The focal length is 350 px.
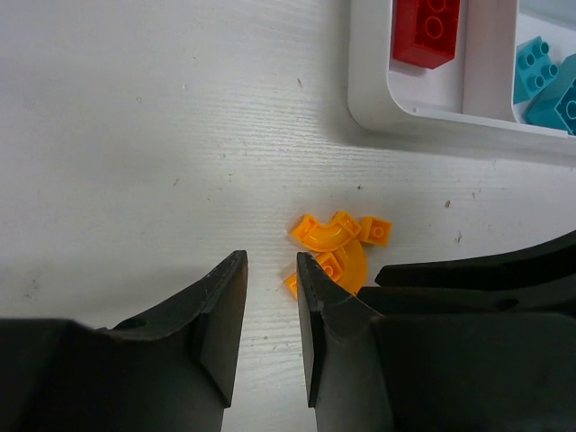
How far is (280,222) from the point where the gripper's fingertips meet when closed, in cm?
5.7

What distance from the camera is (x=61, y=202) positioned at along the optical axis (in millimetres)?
168

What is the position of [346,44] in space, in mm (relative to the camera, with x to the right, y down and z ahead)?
(35, -108, 214)

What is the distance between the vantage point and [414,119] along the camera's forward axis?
184mm

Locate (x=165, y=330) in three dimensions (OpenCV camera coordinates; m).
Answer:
(-0.024, 0.021, 0.068)

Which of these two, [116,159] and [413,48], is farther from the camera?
[413,48]

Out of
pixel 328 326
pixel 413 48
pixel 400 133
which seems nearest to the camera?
pixel 328 326

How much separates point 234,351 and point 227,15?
6.81 inches

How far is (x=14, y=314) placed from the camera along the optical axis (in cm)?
16.3

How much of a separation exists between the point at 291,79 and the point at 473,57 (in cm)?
12.8

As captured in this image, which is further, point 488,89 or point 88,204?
point 488,89

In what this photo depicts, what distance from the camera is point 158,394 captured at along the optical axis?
0.182 ft

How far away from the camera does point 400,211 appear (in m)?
0.230

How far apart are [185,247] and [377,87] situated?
13.1cm

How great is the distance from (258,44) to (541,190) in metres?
0.238

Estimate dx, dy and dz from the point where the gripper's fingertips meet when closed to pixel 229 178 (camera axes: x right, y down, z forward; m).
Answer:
(-0.027, -0.040, 0.045)

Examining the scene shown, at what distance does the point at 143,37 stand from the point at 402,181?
17.1cm

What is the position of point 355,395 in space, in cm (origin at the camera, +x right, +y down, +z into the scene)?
(0.9, 2.5, 4.9)

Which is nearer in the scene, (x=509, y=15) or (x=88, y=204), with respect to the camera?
(x=88, y=204)

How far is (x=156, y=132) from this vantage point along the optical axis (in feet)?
0.594

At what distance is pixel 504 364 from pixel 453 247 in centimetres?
23.5

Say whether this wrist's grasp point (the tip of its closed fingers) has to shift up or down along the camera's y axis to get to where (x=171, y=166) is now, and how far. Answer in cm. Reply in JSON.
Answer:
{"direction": "up", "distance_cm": 4.5}

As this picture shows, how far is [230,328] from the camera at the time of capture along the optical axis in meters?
0.107

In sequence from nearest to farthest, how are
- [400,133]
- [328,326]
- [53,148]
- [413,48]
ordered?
[328,326] < [53,148] < [413,48] < [400,133]

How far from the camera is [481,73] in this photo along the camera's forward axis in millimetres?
226

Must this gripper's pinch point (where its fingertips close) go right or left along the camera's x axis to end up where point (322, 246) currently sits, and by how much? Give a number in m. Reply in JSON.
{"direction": "right", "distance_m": 0.025}

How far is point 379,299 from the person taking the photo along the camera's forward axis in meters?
0.175
